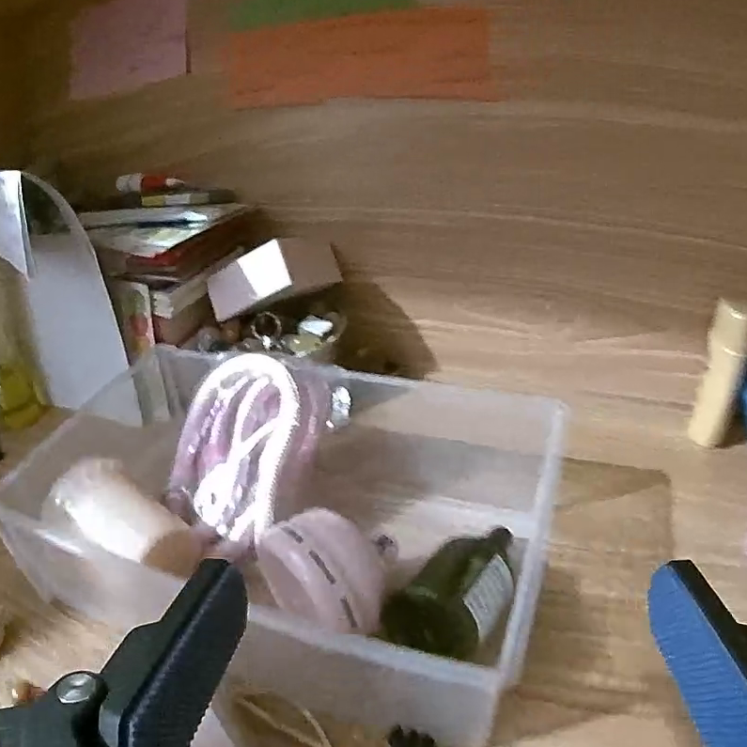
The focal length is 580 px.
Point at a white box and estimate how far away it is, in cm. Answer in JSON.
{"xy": [267, 275], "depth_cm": 36.8}
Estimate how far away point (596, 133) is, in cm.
33.0
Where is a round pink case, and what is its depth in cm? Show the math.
Location: (328, 564)
Edge pixels: (260, 539), (383, 597)
Apparent size = √((383 − 260)² + (597 − 539)²) = 136 px
Physical size ≈ 5.1 cm
Depth = focal length × physical size / apparent size = 580 × 5.1 / 136 = 21.8 cm
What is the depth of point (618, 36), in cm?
28.9
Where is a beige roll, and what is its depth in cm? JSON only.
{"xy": [107, 512], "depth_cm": 23.7}
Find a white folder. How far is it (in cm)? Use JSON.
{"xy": [79, 318], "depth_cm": 36.4}
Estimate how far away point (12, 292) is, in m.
0.371
